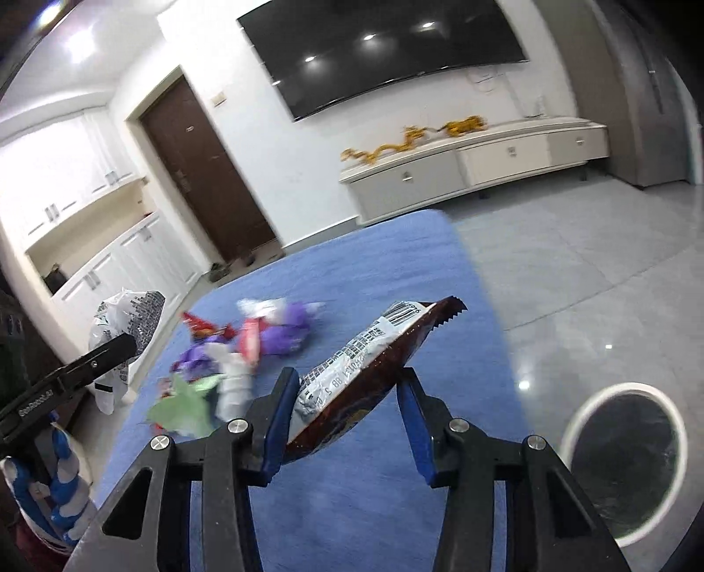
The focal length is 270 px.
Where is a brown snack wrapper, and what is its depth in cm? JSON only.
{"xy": [341, 390], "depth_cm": 9.6}
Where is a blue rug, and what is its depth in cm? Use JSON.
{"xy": [350, 507], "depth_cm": 13.8}
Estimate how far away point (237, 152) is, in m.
1.432
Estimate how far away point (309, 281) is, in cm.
39.4
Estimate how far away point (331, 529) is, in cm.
13.0
